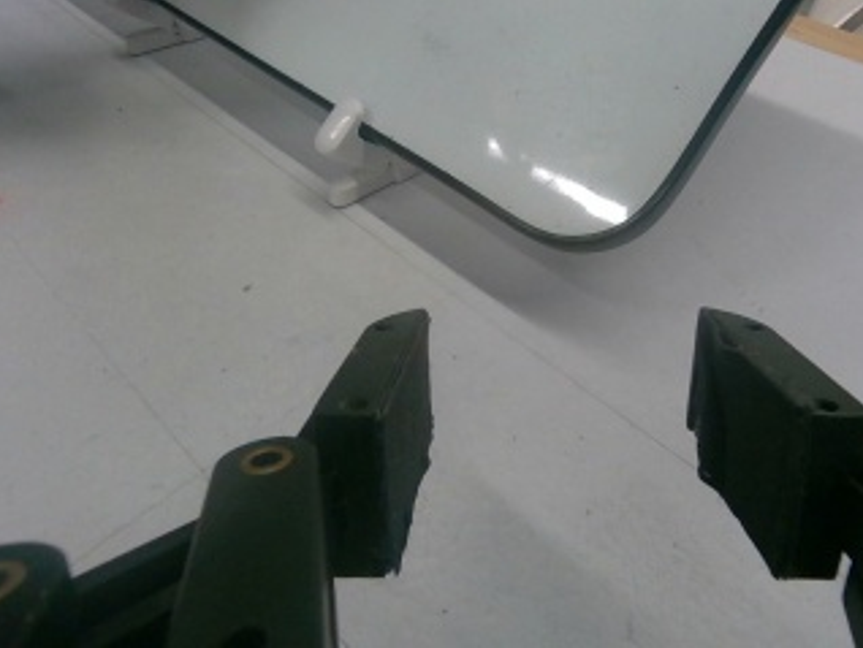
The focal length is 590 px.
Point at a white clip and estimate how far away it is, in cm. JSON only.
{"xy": [381, 169], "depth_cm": 23.1}
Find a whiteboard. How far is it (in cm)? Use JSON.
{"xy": [554, 98], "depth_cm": 18.4}
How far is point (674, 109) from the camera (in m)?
0.169
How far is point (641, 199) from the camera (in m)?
0.169
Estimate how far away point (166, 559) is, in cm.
6.2
